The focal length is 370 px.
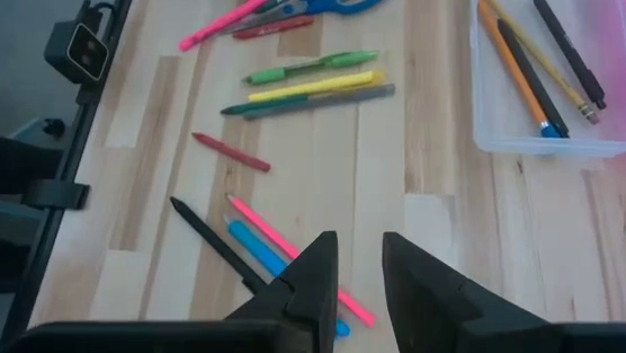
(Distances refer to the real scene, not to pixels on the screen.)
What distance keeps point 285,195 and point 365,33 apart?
0.195 metres

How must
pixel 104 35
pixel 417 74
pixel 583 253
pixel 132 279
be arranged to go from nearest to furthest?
pixel 583 253, pixel 132 279, pixel 417 74, pixel 104 35

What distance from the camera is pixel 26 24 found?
1699 millimetres

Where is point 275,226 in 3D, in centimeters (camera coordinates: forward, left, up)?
(32.5, 3.3, -4.4)

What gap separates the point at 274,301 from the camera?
0.064 meters

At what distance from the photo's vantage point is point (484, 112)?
1.116 feet

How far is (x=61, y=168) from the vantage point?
14.58 inches

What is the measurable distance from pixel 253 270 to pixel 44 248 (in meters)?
0.200

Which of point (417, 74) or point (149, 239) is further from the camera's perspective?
point (417, 74)

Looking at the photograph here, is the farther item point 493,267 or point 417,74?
point 417,74

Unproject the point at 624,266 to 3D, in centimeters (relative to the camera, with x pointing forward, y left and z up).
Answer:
(28.0, -25.0, -7.2)

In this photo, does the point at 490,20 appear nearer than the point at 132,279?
No

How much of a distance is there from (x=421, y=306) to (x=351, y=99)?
12.01 inches

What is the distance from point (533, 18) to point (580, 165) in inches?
6.41

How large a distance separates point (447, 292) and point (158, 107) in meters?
0.378

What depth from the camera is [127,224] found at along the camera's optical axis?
0.341m

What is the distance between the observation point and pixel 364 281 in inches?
11.77

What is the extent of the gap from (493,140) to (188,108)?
29.4 cm

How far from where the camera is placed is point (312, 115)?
0.360 m

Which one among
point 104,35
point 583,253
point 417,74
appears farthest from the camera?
point 104,35

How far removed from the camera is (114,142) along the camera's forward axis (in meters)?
0.375

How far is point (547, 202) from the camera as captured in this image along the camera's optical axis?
0.305 metres

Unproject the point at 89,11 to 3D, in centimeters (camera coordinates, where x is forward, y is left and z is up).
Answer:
(39.7, 23.8, 17.5)
